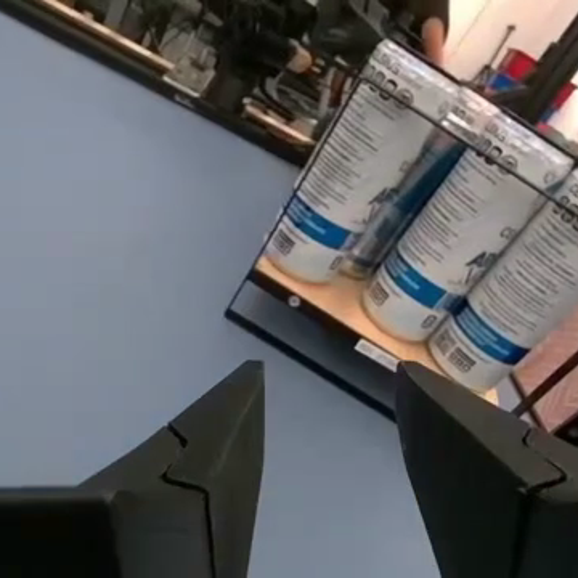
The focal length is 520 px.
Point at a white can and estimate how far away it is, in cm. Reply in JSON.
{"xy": [564, 256], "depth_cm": 30.7}
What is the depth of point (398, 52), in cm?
29.2
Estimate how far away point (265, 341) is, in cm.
36.7
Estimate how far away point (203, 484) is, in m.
0.059
